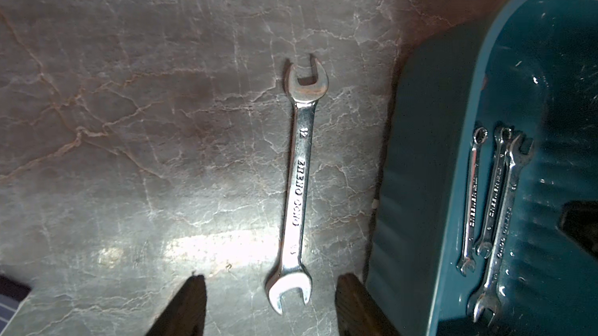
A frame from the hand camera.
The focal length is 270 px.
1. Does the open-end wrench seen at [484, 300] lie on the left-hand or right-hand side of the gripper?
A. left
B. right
B.
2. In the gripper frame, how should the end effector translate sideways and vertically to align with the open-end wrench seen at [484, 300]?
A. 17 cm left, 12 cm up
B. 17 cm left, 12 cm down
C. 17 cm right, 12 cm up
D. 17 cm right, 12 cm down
D.
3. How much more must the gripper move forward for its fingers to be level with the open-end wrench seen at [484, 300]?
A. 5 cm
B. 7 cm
B.
